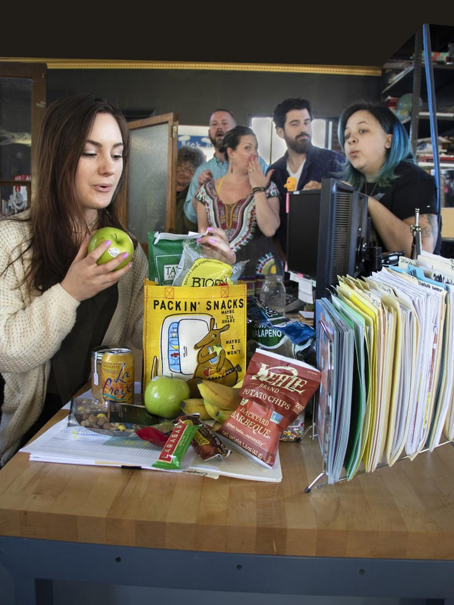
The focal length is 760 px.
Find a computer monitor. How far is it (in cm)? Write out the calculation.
Pixel: (327, 233)
Edge pixels: (319, 297), (333, 178)
Size in the image = √((333 − 319)² + (297 − 178)²) = 120 px
True size ≈ 30.4 cm
Depth = focal length × true size / size in the image = 760 × 30.4 / 120 = 192.5 cm
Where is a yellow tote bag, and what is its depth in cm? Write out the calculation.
Pixel: (195, 333)
Edge pixels: (143, 325), (245, 341)
Size in the image = √((245 − 143)² + (341 − 325)²) = 103 px
True size ≈ 22.3 cm
Depth = focal length × true size / size in the image = 760 × 22.3 / 103 = 164.5 cm
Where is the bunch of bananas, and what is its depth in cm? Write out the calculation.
Pixel: (213, 401)
Edge pixels: (181, 407), (240, 396)
Size in the image = √((240 − 181)² + (407 − 396)²) = 60 px
True size ≈ 12.5 cm
Depth = focal length × true size / size in the image = 760 × 12.5 / 60 = 158.3 cm
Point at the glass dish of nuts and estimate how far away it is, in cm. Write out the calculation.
Pixel: (110, 416)
Edge pixels: (69, 412), (161, 421)
Size in the image = √((161 − 69)² + (421 − 412)²) = 92 px
True size ≈ 18.8 cm
Depth = focal length × true size / size in the image = 760 × 18.8 / 92 = 155.3 cm
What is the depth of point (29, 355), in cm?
176.5
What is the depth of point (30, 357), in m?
1.770
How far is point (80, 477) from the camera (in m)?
1.388
